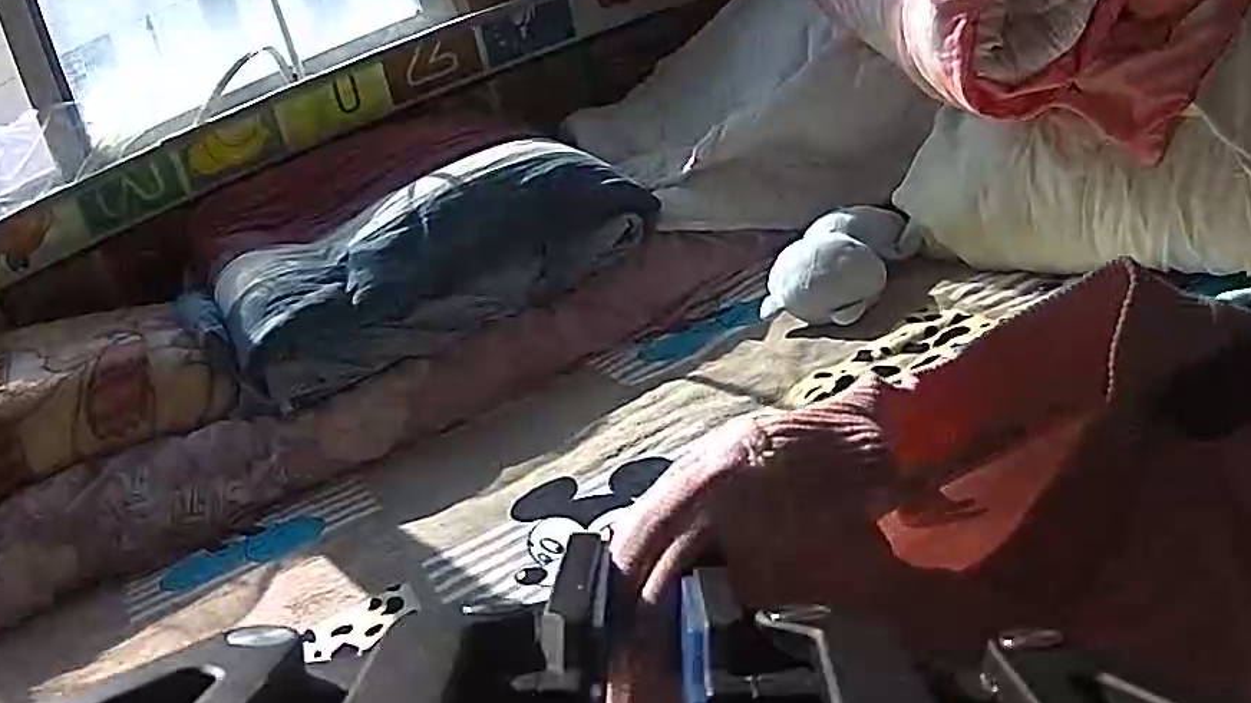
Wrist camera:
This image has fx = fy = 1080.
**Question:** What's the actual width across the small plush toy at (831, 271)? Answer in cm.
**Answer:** 11.0 centimeters

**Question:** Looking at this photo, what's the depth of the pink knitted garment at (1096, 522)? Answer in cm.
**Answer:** 18.5 centimeters

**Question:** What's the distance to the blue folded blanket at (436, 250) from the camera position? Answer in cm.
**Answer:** 129.2 centimeters

